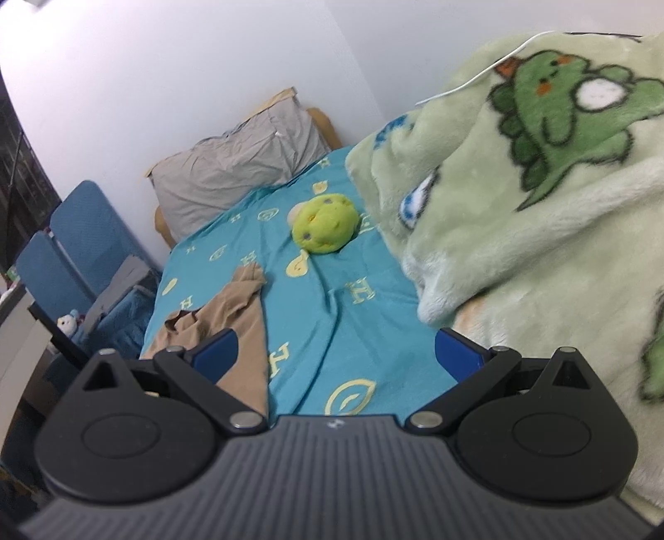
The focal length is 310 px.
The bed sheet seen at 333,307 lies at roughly 454 millimeters from the camera.
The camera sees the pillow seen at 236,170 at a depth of 1030 millimeters.
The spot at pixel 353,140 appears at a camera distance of 1306 millimeters.
